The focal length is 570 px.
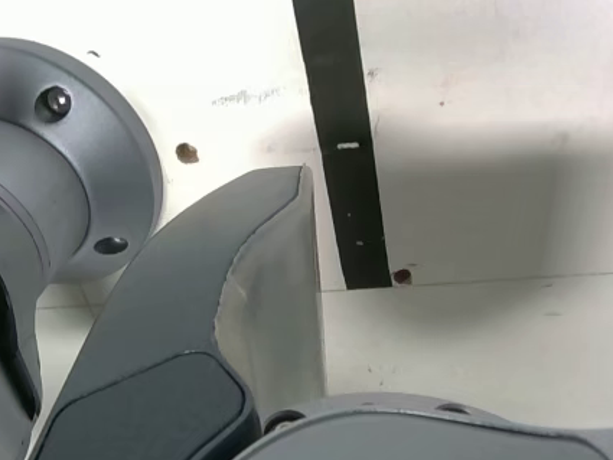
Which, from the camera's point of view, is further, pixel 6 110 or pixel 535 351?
pixel 535 351

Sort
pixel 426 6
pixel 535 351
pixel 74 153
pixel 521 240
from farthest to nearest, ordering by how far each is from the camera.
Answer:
pixel 535 351, pixel 521 240, pixel 74 153, pixel 426 6

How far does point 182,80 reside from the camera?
20.5 cm

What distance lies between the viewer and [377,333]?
26.3cm

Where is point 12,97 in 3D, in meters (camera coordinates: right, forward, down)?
(-0.104, 0.197, -0.047)

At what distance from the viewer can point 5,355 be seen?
17.0 centimetres

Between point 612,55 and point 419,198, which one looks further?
point 419,198

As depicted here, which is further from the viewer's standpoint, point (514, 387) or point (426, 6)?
point (514, 387)

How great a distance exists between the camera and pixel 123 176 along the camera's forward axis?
0.706ft

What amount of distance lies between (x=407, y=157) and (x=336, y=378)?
0.408 feet

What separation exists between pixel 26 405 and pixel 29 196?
0.223 ft

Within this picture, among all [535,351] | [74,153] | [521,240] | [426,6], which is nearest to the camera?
[426,6]

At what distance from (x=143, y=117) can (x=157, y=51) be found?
2.7 cm

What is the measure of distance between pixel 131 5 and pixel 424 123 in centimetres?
11.1

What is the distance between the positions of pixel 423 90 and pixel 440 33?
0.020 meters

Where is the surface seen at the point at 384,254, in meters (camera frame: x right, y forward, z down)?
(0.033, 0.237, 0.010)

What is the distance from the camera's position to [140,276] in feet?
0.297

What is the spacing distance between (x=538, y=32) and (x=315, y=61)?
2.93 inches

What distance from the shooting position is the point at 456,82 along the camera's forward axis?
0.195m

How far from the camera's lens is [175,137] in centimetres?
21.8

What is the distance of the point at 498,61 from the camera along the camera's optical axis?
7.46 inches

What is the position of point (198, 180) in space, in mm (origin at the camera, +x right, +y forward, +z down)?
(-44, 227, -20)

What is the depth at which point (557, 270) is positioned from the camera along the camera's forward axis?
0.233 m
